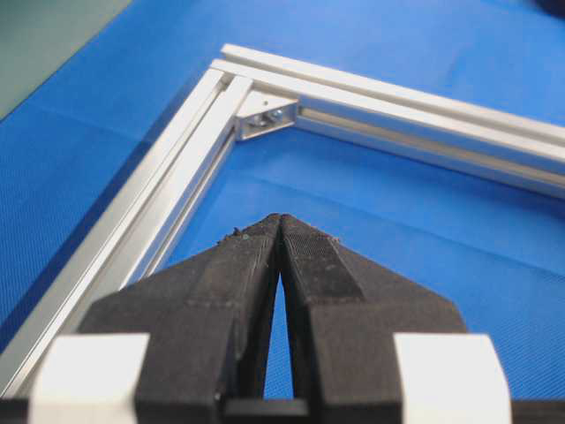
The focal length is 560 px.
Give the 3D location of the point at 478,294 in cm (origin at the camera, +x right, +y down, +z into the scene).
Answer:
(10.1, 4.2, 27.5)

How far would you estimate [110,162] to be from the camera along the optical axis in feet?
1.033

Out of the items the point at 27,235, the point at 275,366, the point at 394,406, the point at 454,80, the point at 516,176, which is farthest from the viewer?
the point at 454,80

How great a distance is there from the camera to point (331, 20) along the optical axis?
42.8 cm

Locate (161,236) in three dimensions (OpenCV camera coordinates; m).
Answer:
(-0.050, 0.012, 0.252)

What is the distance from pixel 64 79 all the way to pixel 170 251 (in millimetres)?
160

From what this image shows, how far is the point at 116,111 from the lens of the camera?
1.128 ft

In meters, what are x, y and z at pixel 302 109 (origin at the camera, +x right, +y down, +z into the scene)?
(0.018, -0.059, 0.332)

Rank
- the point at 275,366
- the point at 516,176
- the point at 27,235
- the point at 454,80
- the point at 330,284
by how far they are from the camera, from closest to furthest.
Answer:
the point at 330,284 → the point at 275,366 → the point at 27,235 → the point at 516,176 → the point at 454,80

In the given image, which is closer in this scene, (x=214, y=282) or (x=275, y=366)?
(x=214, y=282)

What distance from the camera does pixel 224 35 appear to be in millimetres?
405

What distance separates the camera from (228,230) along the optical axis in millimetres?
287

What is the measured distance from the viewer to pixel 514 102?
1.230 ft

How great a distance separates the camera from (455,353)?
0.220 feet

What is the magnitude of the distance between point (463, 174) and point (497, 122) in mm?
36

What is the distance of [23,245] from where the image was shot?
0.275 m

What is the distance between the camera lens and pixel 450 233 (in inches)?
11.70

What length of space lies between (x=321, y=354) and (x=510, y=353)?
220 mm

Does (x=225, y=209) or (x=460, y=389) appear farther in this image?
(x=225, y=209)

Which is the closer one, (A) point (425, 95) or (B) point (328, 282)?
(B) point (328, 282)

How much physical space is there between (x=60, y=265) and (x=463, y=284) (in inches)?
7.72

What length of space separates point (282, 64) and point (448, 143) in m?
0.107

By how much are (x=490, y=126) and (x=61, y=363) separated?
0.288 meters
